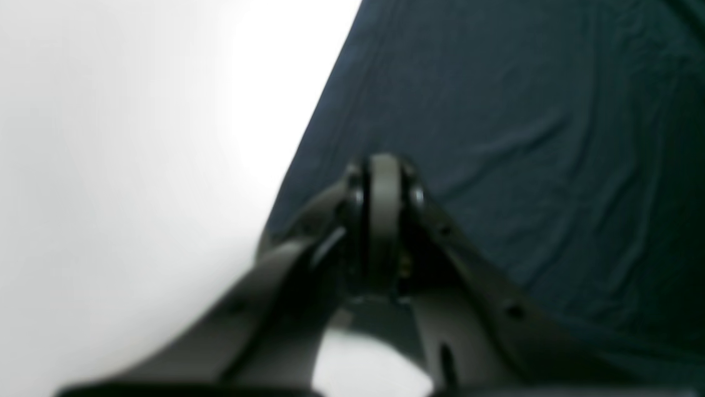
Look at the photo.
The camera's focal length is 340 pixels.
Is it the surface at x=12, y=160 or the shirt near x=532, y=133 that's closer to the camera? the surface at x=12, y=160
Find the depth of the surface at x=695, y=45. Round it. roughly 31 centimetres
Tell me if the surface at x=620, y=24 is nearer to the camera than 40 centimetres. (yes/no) yes
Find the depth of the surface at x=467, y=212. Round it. roughly 22 centimetres
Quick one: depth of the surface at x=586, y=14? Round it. roughly 27 centimetres
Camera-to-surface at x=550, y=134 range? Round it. roughly 24 centimetres
